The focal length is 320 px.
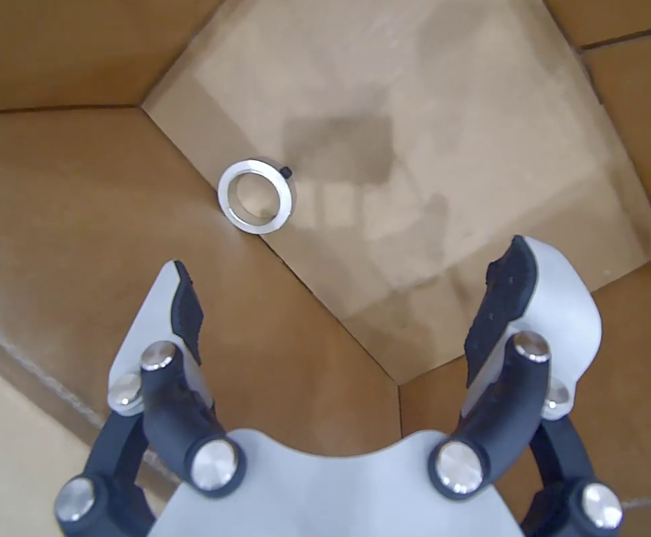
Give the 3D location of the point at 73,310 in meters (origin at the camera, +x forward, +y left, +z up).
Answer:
(0.117, 0.089, -0.015)

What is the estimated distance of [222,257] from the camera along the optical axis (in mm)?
193

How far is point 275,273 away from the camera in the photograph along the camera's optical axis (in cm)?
22.4

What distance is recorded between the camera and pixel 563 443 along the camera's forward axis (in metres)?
0.071

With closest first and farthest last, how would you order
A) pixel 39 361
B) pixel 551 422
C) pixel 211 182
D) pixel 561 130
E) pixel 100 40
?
pixel 551 422 < pixel 39 361 < pixel 100 40 < pixel 561 130 < pixel 211 182

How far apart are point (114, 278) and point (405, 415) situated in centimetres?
21.6

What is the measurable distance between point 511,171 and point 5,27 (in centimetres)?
23.8

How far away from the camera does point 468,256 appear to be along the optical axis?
214mm

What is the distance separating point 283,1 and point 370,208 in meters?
0.128

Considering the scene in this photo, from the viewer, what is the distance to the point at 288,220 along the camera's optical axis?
0.223 m

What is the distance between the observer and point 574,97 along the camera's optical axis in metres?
0.158

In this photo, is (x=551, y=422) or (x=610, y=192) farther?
(x=610, y=192)

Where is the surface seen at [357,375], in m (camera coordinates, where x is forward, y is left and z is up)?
(0.237, -0.021, -0.077)

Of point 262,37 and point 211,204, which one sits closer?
point 262,37

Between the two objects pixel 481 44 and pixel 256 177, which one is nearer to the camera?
pixel 481 44

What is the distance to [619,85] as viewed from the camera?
0.133m

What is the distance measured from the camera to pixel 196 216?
194mm

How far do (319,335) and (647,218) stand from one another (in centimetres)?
23.1

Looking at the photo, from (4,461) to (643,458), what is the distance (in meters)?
0.257

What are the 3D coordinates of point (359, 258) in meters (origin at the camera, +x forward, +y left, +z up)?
(0.228, -0.022, 0.007)

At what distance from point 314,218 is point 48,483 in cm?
17.5

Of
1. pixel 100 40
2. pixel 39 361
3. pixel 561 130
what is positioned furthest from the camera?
pixel 561 130

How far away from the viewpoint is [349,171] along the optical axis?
201 millimetres
